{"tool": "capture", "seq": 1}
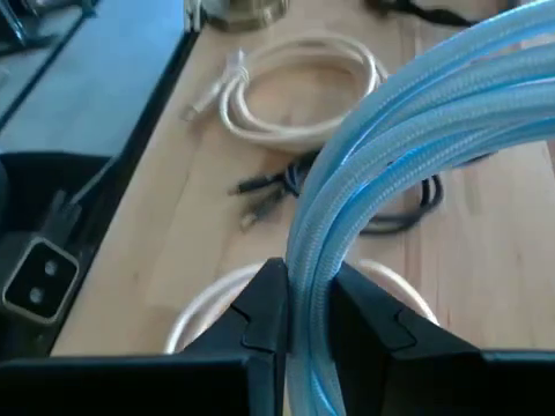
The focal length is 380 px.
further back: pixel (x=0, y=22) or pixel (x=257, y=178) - Pixel (x=0, y=22)
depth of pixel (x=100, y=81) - 193.6 cm
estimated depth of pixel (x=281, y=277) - 9.1 cm
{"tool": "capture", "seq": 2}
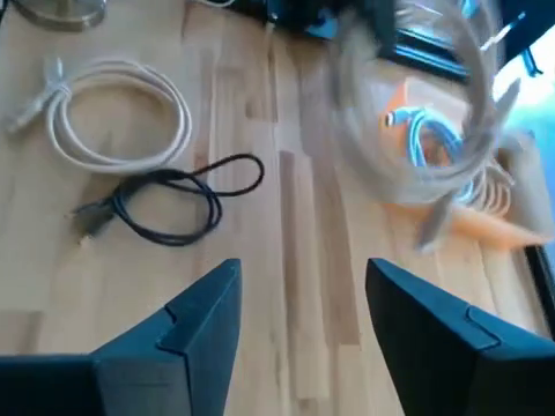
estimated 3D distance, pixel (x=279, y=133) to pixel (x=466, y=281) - 32.1 cm
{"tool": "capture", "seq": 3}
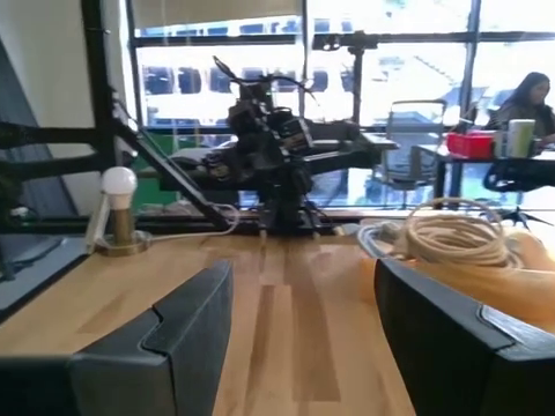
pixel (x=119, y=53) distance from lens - 320.8 cm
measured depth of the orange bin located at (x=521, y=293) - 44.6 cm
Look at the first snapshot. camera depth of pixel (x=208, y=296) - 21.3 cm
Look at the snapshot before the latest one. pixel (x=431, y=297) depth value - 7.9 cm
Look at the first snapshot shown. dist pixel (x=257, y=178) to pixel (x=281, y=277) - 17.8 cm
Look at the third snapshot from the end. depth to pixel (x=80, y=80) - 197.4 cm
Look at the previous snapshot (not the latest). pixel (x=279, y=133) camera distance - 47.7 cm
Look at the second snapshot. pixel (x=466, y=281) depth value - 50.7 cm
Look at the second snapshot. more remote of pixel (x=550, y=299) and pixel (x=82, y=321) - Pixel (x=550, y=299)
